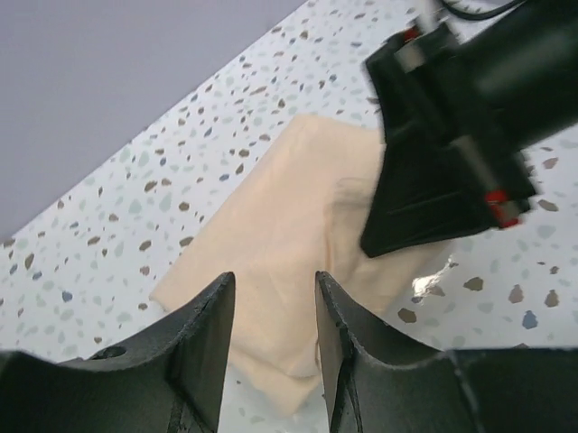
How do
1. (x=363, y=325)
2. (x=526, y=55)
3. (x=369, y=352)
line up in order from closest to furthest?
(x=369, y=352), (x=363, y=325), (x=526, y=55)

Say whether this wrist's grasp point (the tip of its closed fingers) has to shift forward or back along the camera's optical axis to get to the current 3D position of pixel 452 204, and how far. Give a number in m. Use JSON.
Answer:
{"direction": "forward", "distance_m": 0.032}

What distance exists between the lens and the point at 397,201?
0.196 m

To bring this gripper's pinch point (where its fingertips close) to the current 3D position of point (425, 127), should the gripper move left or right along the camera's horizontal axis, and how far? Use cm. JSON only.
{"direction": "right", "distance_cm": 6.6}

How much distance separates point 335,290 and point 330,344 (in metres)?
0.025

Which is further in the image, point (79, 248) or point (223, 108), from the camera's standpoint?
point (223, 108)

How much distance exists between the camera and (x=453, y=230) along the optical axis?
0.184 meters

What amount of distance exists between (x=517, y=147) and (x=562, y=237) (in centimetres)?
28.9

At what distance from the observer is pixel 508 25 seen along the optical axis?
0.140 metres

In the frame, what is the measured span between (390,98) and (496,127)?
0.048 metres

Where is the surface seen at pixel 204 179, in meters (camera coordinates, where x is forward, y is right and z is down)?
(0.526, -0.135, -0.059)

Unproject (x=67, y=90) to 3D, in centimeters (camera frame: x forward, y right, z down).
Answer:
(51.1, -33.4, -18.9)

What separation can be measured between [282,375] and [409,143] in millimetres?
231

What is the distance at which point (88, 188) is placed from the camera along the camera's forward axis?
0.575 m

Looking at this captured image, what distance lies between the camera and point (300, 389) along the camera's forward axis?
30.0 centimetres

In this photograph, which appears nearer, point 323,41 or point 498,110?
point 498,110

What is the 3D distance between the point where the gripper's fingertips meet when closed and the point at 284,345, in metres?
0.183

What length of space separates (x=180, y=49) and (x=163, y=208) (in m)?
0.286

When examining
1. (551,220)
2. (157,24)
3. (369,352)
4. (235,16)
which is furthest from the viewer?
(235,16)

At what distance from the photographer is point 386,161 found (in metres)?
0.182

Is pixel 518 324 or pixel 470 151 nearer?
pixel 470 151

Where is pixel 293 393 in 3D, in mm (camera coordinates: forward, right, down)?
(301, -2, 150)

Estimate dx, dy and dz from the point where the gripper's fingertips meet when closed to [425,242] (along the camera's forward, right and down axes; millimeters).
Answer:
(47, 81, -12)

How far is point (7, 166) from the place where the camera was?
20.02 inches

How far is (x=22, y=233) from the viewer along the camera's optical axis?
557 millimetres

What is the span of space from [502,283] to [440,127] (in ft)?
0.906

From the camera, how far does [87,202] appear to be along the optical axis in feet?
1.835
